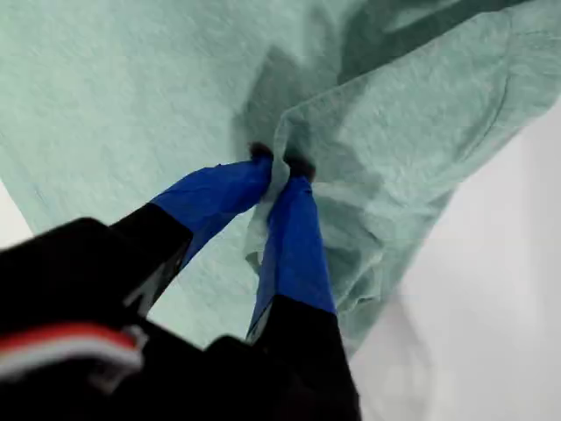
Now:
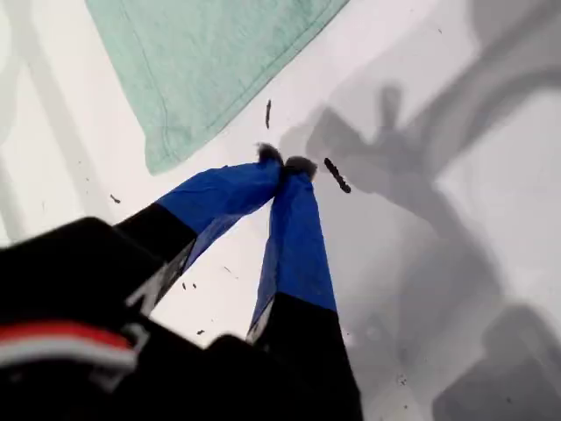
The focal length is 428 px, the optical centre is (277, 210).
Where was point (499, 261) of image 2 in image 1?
out of view
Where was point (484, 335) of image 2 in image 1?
out of view
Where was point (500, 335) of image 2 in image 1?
out of view
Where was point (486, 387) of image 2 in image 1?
out of view
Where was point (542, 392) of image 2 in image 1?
out of view
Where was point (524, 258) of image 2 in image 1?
out of view
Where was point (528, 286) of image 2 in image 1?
out of view
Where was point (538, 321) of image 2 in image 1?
out of view
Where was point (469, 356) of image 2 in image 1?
out of view
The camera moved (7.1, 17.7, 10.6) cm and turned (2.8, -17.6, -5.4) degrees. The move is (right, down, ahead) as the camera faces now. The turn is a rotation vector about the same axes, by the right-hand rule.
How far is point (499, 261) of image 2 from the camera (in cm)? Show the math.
In image 1: out of view, so can't triangulate
Depth by eye: about 15.1 cm
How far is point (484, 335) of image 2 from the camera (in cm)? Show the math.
In image 1: out of view, so can't triangulate
Depth by eye: about 16.0 cm
